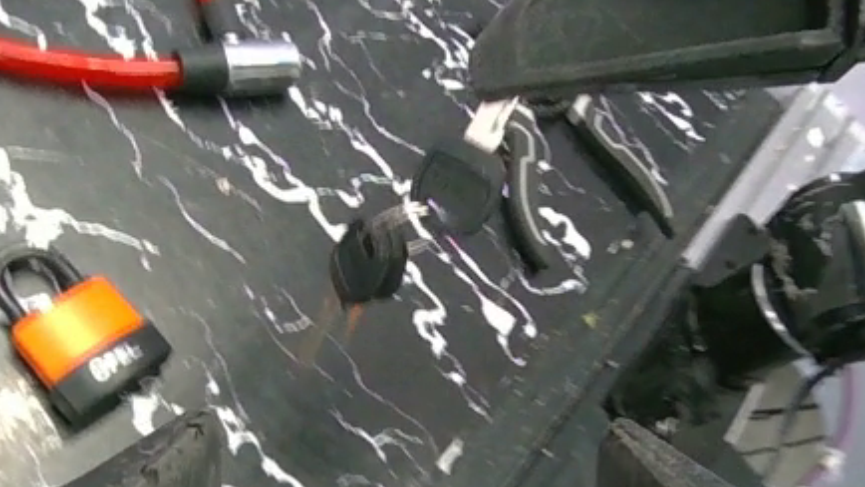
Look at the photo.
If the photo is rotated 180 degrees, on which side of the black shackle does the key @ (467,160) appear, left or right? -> Left.
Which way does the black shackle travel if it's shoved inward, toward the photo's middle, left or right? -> Right.
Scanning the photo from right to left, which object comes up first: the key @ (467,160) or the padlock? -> The key.
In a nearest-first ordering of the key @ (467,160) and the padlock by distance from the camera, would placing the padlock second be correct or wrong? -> Correct.
